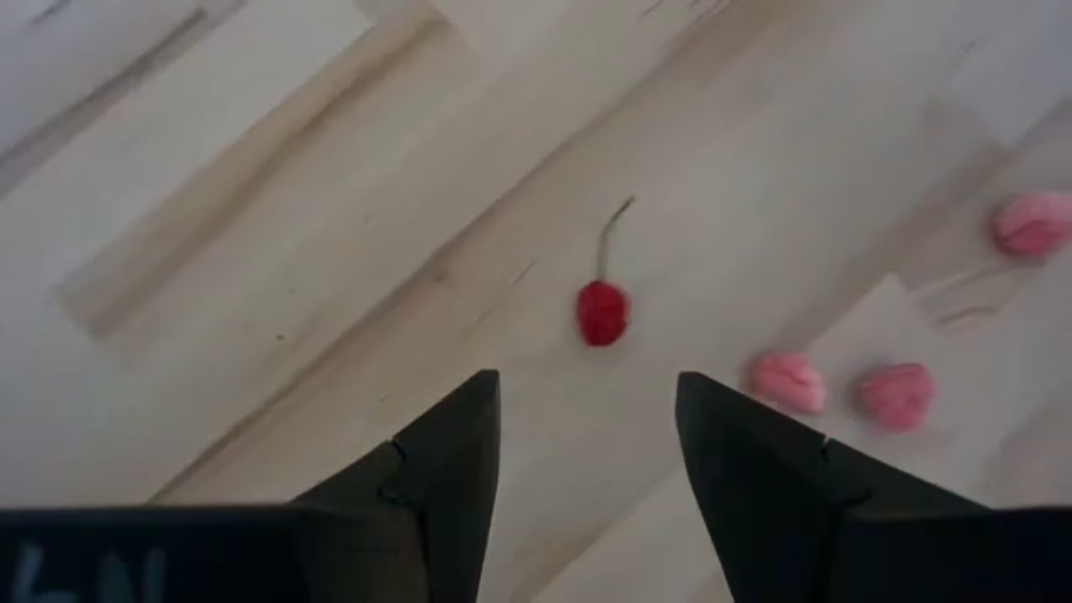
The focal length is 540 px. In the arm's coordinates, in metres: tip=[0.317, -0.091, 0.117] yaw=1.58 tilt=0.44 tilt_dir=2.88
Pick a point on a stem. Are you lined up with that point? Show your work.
Stem: at (603, 255)
Where the gripper would land: (528, 374)
Error right in the picture ≈ 0.032 m
Error up in the picture ≈ 0.051 m
Picture right, in the arm's axes = (cos(yaw), sin(yaw)) = (cos(1.58), sin(1.58)) = (-0.009, 1.000)
Picture up, in the arm's axes = (-sin(yaw), cos(yaw)) = (-1.000, -0.009)
Move = error right × picture right + error up × picture up = 0.032 × (-0.009, 1.000) + 0.051 × (-1.000, -0.009) = (-0.051, 0.032) m
Target = tip + move = (0.317, -0.091) + (-0.051, 0.032) = (0.266, -0.059) m
Length of the move = √((-0.051)² + 0.032²) = 0.060 m
Lined up (within 0.02 m)? 0.060 ≥ 0.02, so no
